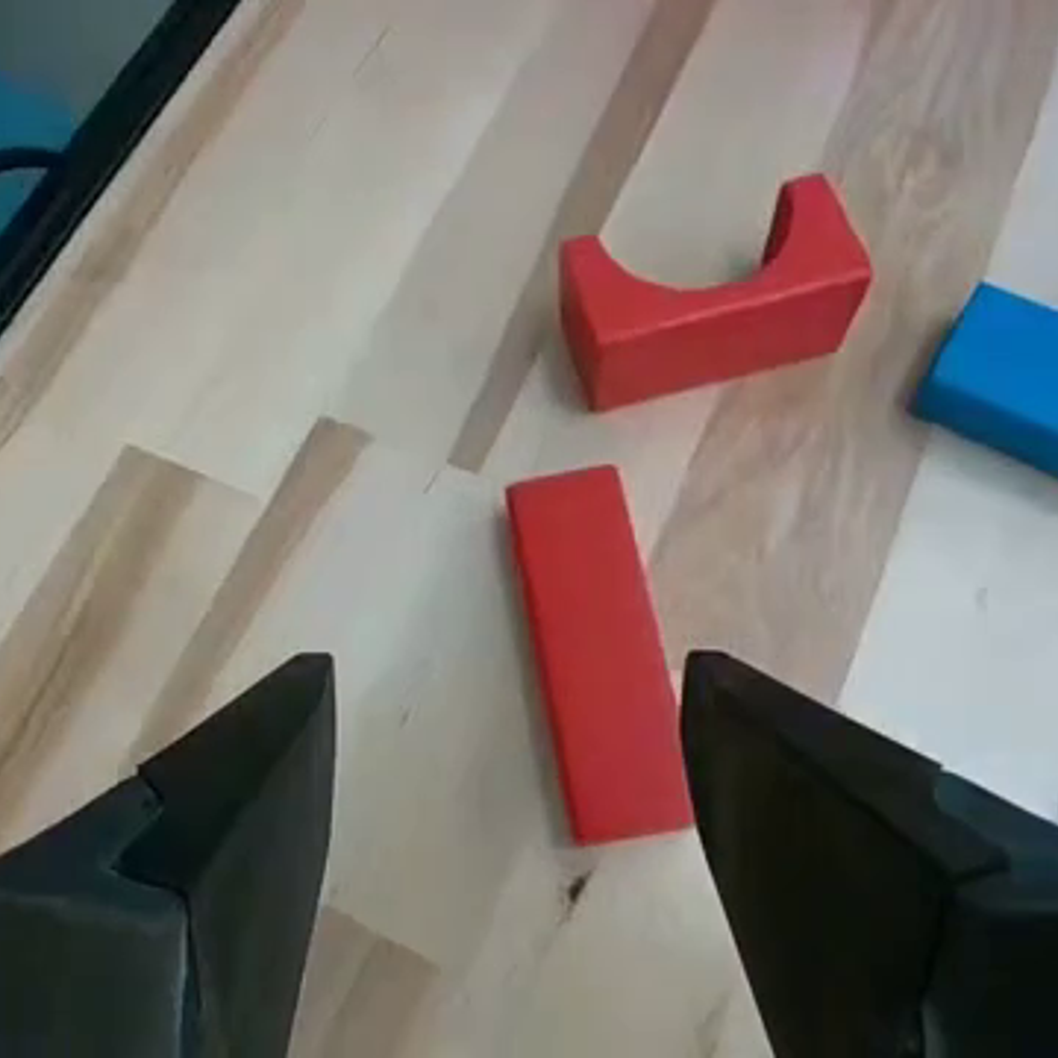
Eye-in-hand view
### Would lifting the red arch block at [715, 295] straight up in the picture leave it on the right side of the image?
yes

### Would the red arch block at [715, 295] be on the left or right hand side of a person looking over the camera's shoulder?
right

